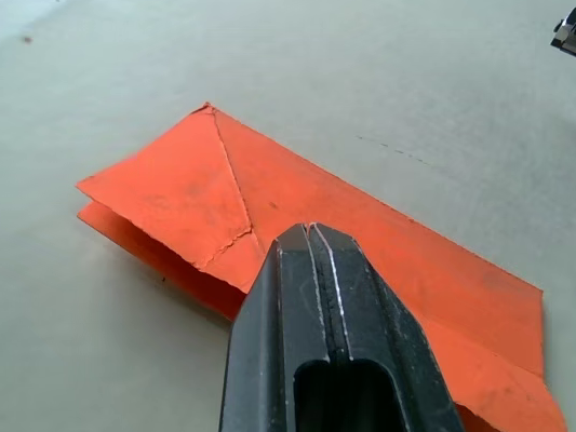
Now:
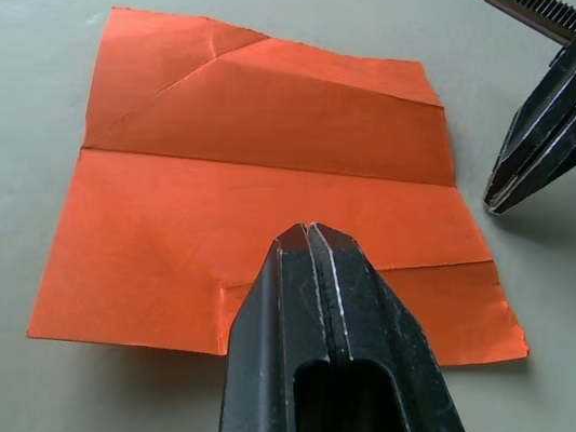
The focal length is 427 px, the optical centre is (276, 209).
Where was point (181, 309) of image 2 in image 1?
hidden
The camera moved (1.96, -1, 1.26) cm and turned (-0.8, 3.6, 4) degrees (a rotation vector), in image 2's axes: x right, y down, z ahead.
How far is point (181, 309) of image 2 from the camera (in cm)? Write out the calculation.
In image 1: hidden, so can't triangulate
Estimated depth ≈ 9.9 cm
